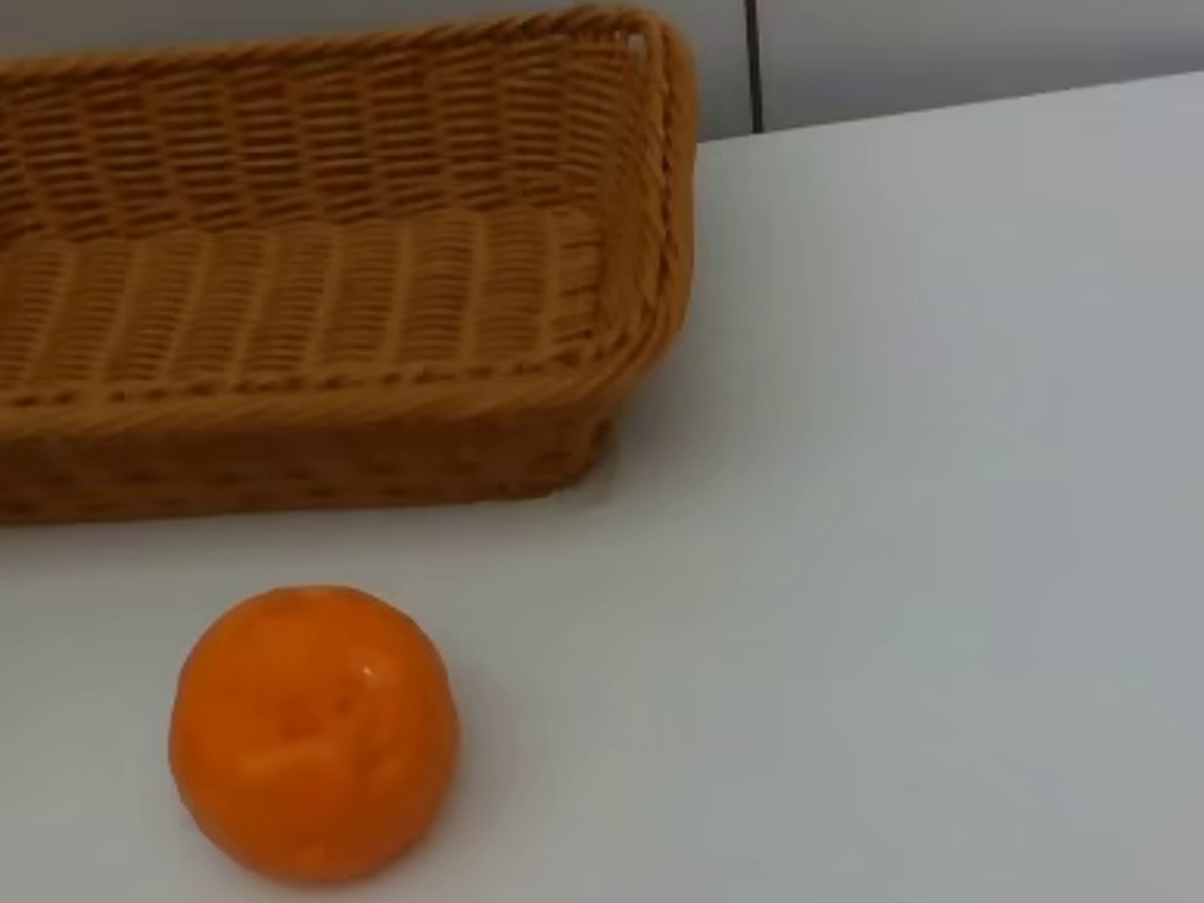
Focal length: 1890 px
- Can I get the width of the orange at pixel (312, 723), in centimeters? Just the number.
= 6.9
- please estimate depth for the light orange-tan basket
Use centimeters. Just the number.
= 64.5
